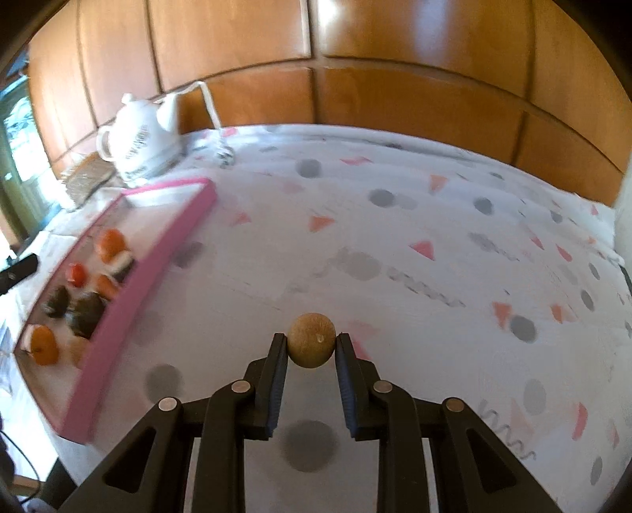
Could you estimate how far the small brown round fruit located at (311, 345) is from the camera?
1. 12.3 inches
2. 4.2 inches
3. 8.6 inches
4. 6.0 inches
2
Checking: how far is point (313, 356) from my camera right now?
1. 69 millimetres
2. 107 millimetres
2
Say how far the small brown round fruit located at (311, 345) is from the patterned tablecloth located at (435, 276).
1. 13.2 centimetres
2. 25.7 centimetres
1
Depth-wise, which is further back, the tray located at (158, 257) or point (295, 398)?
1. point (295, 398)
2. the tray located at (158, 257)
2
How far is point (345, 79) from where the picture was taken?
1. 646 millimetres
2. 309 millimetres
2
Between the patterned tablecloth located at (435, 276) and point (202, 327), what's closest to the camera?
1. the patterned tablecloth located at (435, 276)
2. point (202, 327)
2
